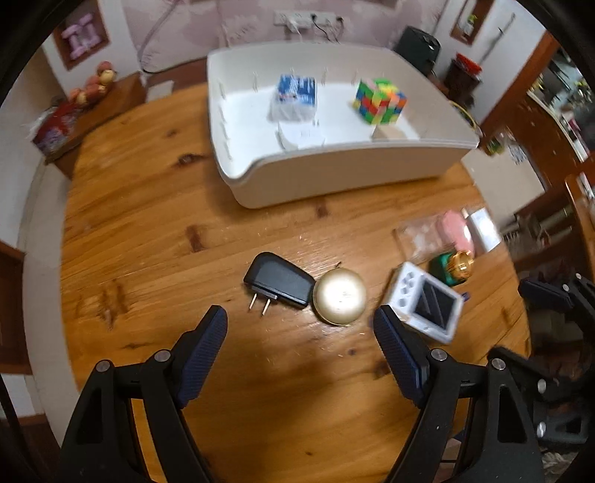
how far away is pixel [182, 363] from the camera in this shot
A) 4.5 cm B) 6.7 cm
B) 6.7 cm
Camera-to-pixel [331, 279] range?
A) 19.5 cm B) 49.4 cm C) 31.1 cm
A) 19.5 cm
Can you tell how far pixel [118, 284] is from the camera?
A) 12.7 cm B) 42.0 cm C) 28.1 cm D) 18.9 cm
D) 18.9 cm
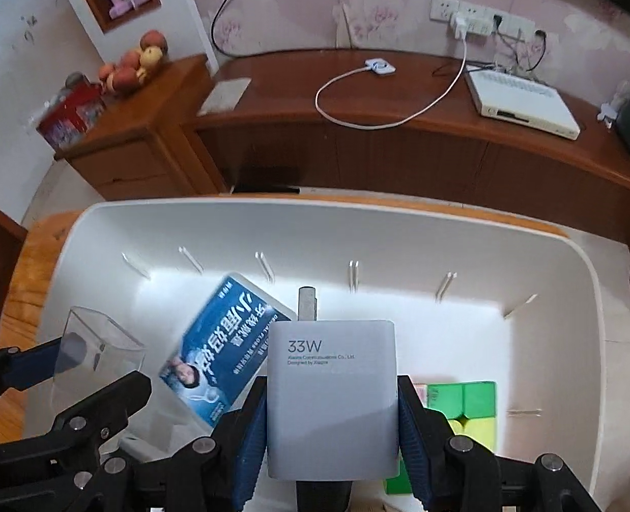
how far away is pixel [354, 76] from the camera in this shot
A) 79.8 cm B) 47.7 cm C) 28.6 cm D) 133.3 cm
A) 79.8 cm
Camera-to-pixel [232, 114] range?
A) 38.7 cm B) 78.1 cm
B) 78.1 cm
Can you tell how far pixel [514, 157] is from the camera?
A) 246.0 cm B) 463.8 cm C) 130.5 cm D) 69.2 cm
D) 69.2 cm
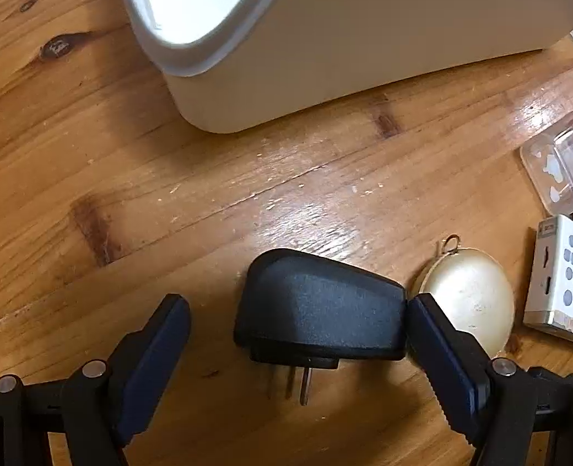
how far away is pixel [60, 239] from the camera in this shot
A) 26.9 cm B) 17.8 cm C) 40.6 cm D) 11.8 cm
D) 11.8 cm
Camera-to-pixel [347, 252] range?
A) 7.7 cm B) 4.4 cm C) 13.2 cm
C) 13.2 cm
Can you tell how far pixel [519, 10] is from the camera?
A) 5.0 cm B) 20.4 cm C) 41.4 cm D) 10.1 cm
D) 10.1 cm
